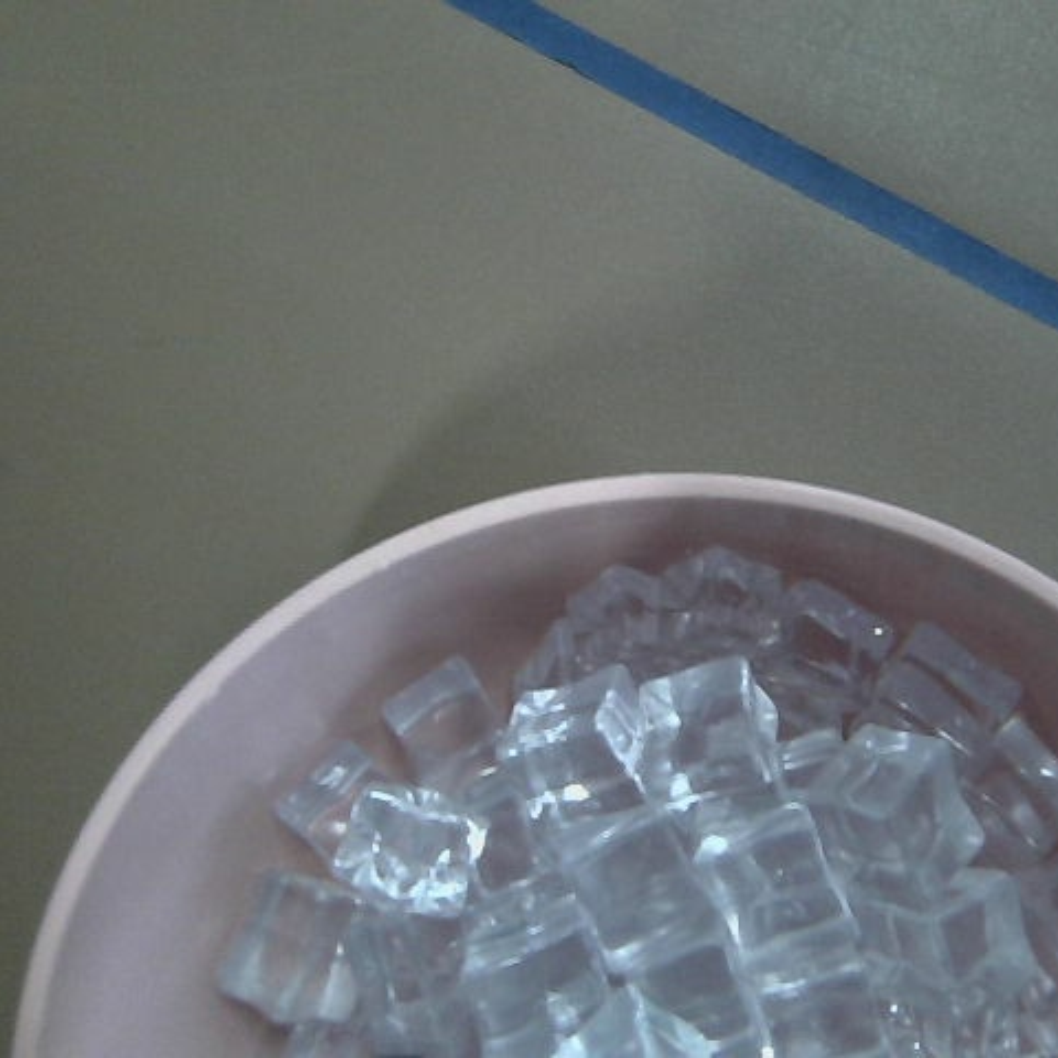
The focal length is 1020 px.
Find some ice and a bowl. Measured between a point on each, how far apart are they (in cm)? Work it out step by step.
Ice: pixel (408, 847), depth ~ 18.7 cm
Bowl: pixel (175, 843), depth ~ 17.2 cm
Difference in the image plane ~ 3.7 cm
Depth difference = 18.7 - 17.2 = 1.5 cm
Total distance = sqrt(difference in the image plane**2 + depth difference**2) = sqrt(3.7**2 + 1.5**2) = 4.0 cm
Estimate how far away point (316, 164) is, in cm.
24.6
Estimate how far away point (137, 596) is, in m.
0.25
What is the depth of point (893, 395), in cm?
24.5
